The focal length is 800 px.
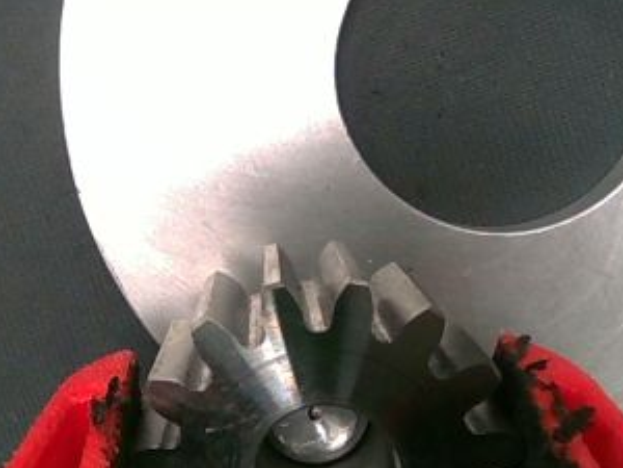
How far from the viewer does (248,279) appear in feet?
0.412

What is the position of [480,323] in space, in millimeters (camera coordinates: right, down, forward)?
(26, 14, 128)

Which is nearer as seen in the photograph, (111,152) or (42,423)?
(42,423)

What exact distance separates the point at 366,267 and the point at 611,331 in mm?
39

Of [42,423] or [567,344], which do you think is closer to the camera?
[42,423]

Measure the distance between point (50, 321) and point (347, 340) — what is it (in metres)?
0.067

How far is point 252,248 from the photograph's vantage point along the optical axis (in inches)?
4.93

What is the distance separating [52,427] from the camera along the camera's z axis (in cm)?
7.9

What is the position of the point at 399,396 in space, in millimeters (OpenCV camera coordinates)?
(9, 17, 85)

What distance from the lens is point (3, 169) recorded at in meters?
0.128

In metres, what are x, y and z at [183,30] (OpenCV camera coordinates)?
(-0.020, -0.031, 0.120)

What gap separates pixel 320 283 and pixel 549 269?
4.2 centimetres

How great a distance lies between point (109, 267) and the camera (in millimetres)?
125

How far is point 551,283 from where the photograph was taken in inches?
5.02

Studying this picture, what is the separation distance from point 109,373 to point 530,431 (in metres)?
0.045

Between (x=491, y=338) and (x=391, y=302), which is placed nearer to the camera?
(x=391, y=302)

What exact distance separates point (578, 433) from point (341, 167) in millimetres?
57

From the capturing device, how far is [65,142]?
127 mm

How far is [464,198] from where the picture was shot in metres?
0.131

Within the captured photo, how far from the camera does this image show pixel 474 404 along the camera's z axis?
0.284ft
